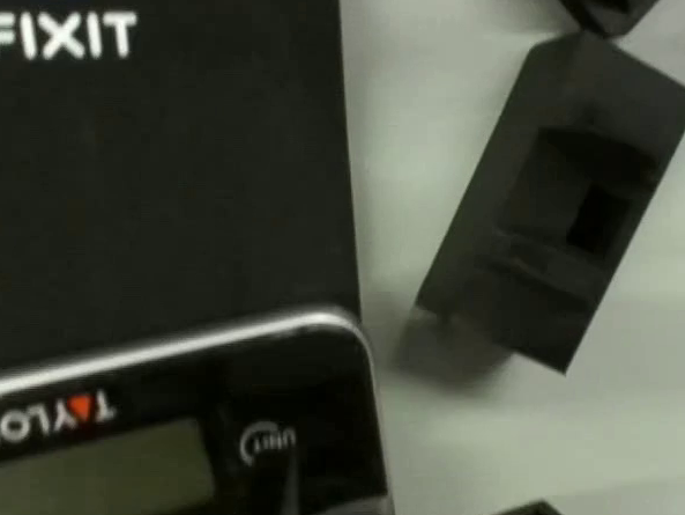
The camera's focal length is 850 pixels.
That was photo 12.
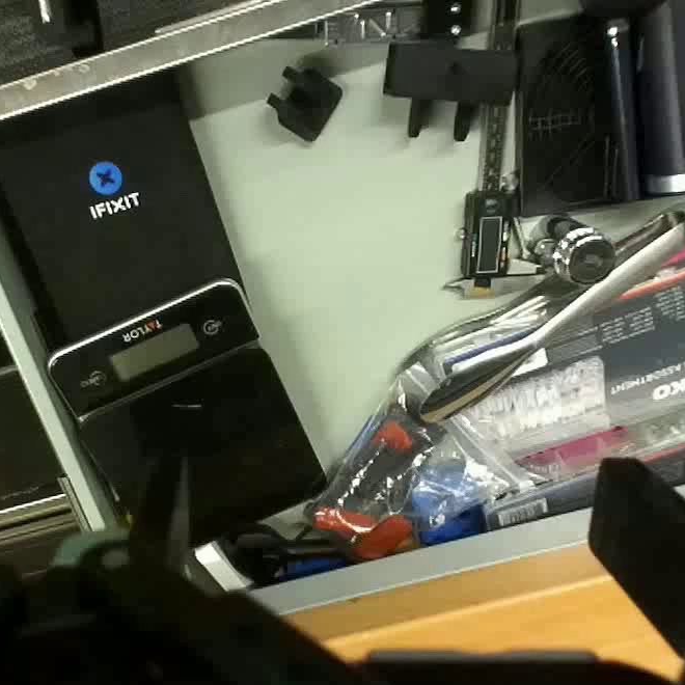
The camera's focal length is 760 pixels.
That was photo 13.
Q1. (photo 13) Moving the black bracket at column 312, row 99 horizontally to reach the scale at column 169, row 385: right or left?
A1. left

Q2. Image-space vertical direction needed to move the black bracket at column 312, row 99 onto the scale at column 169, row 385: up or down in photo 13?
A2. down

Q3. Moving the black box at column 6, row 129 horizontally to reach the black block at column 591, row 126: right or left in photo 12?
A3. right

